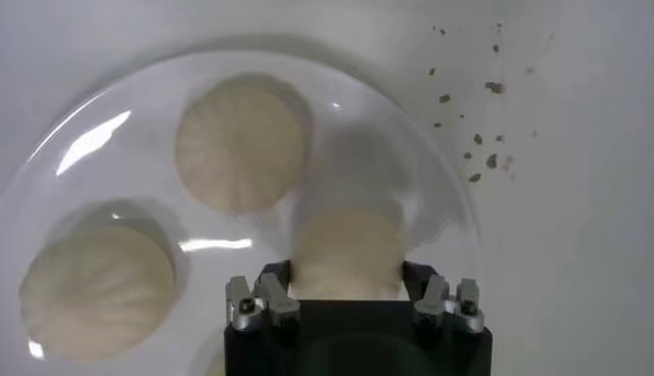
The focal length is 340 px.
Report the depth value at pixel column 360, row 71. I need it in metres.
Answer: approx. 0.248 metres
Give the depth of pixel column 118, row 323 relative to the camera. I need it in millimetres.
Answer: approx. 193 millimetres
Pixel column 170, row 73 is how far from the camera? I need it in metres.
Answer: approx. 0.211 metres
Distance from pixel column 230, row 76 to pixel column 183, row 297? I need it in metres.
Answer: approx. 0.154 metres
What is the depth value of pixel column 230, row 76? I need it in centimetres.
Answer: approx. 21.7 centimetres
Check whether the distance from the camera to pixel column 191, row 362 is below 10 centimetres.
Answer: no
